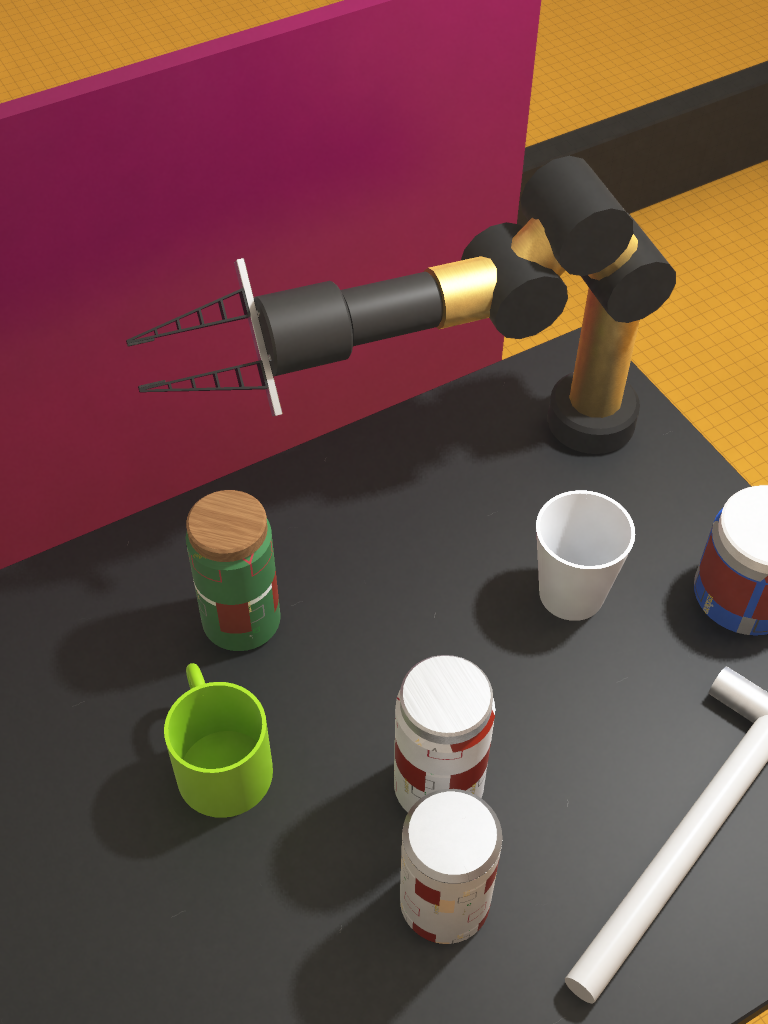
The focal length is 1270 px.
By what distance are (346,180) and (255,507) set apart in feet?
1.326

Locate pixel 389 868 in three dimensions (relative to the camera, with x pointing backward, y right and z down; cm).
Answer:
(-94.7, 0.4, 26.6)

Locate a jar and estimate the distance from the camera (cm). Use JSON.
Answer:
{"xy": [233, 569], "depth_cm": 96.4}

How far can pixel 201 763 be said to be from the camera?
3.263 feet

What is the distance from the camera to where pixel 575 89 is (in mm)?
2844

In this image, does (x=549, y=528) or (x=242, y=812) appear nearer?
(x=242, y=812)

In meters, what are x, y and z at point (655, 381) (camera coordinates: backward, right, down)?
(-2.293, 0.490, -0.235)

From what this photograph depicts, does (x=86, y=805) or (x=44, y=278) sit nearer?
(x=86, y=805)

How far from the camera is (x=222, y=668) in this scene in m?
1.052

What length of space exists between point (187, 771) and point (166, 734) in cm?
3.2

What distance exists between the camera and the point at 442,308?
0.990 meters

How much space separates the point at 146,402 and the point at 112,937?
56.8 cm

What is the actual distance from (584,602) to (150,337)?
411 mm

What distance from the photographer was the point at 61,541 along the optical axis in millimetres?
1382

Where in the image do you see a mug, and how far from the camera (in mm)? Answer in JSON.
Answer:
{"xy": [219, 741], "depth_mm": 1006}

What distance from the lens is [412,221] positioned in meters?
1.307

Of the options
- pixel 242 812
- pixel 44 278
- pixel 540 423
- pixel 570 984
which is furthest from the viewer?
pixel 540 423

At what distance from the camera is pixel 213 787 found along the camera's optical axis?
93.0cm

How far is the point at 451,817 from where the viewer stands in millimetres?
842
